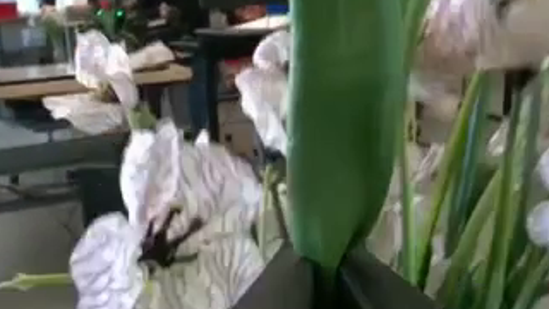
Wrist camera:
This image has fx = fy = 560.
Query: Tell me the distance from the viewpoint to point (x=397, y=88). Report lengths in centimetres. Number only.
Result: 9.9
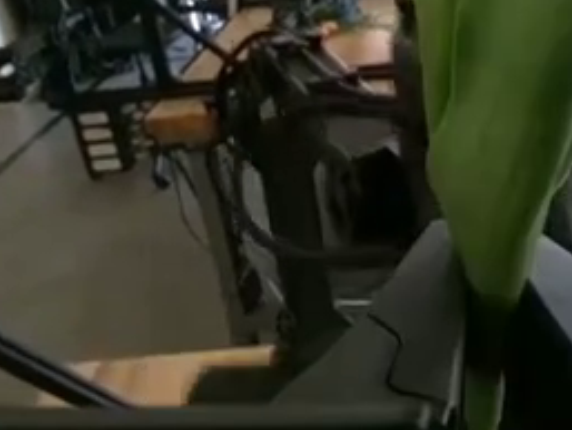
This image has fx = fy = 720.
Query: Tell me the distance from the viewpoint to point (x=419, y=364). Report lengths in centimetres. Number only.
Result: 6.5
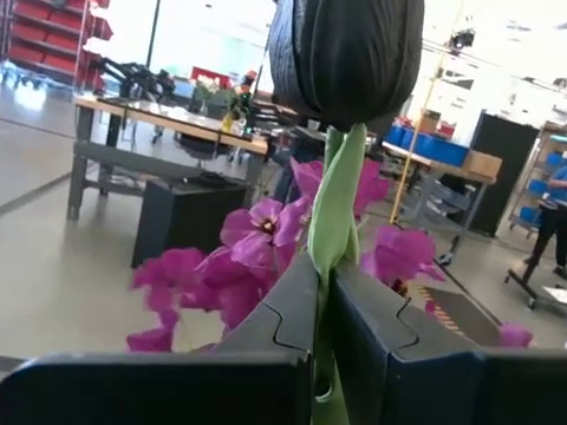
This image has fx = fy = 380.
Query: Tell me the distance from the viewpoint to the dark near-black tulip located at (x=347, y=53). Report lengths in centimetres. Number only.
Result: 8.2
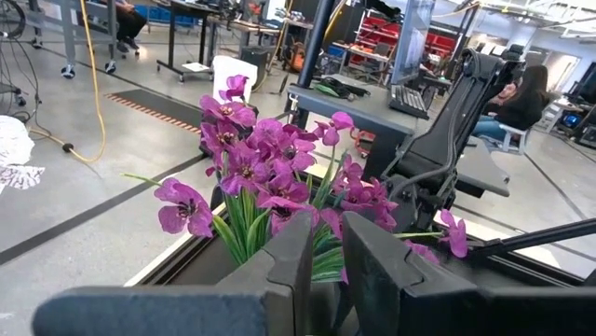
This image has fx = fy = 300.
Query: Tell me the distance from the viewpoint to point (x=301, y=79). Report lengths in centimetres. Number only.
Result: 108.6
